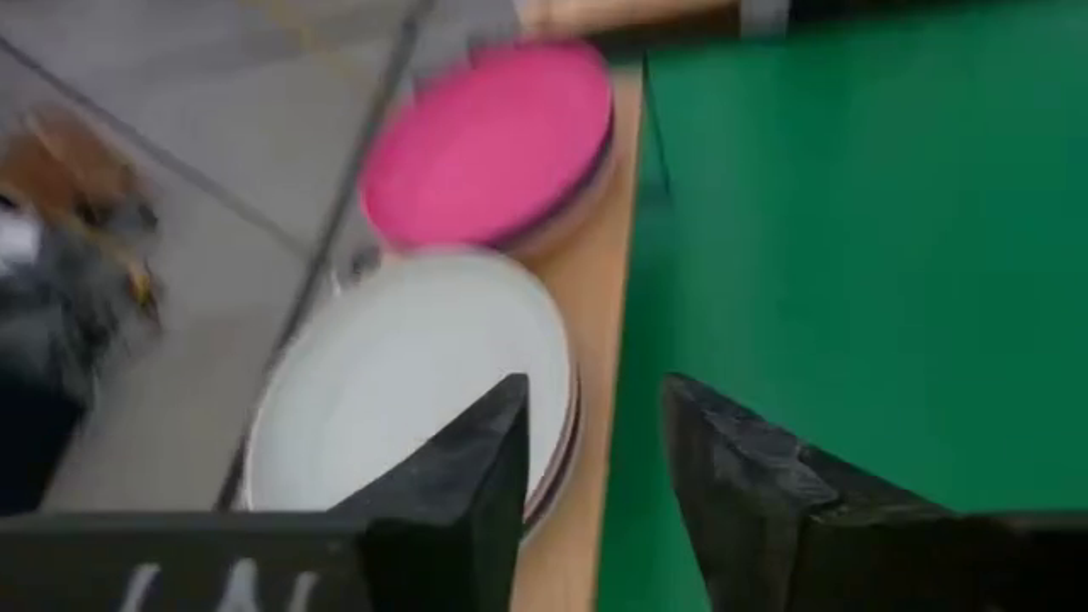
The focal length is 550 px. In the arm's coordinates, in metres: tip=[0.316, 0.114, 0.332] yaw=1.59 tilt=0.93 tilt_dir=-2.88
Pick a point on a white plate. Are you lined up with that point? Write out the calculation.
White plate: at (447, 322)
Where the gripper would land if lowered straight down: (712, 577)
Offset right in the picture ~ -0.132 m
Offset up in the picture ~ 0.137 m
Picture right, in the arm's axes = (cos(yaw), sin(yaw)) = (cos(1.59), sin(1.59)) = (-0.019, 1.000)
Picture up, in the arm's axes = (-sin(yaw), cos(yaw)) = (-1.000, -0.019)
Move = offset right * picture right + offset up * picture up = -0.132 * (-0.019, 1.000) + 0.137 * (-1.000, -0.019) = (-0.134, -0.135) m
Goal = tip + move = (0.316, 0.114) + (-0.134, -0.135) = (0.182, -0.021) m
Distance to move = sqrt((-0.134)**2 + (-0.135)**2) = 0.190 m
Lined up (within 0.02 m)? 0.190 >= 0.02, so no
